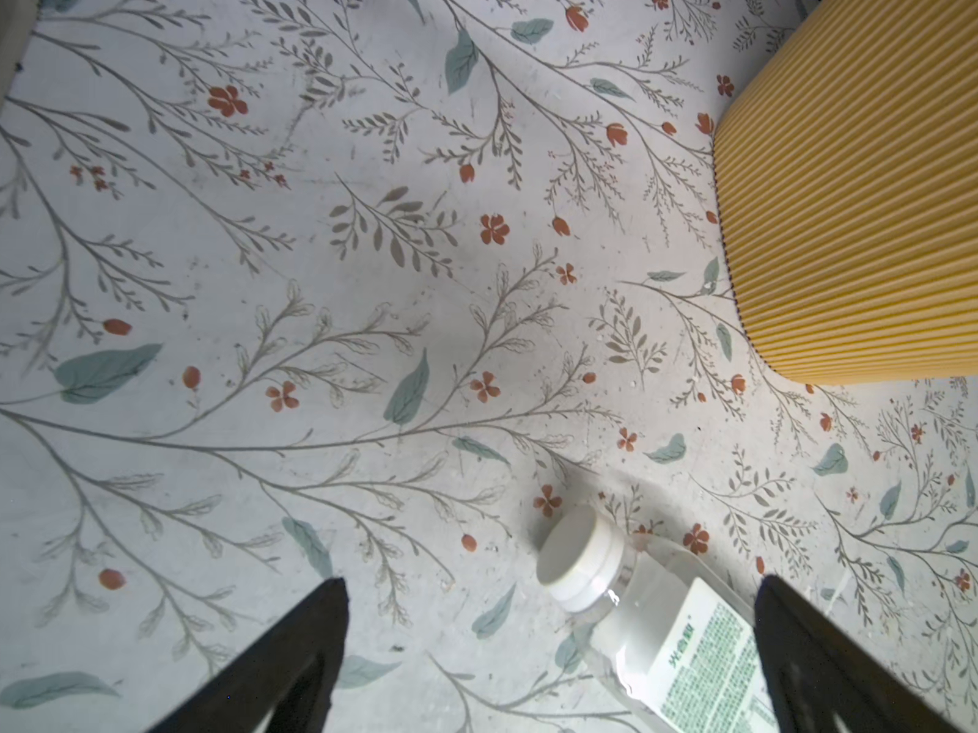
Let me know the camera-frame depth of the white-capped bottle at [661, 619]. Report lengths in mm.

Around 173 mm.

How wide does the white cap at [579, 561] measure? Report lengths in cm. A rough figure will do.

That'd be about 4 cm.

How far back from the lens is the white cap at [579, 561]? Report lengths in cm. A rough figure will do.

Estimated at 17 cm.

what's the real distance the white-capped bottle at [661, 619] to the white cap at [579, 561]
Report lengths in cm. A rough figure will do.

4 cm

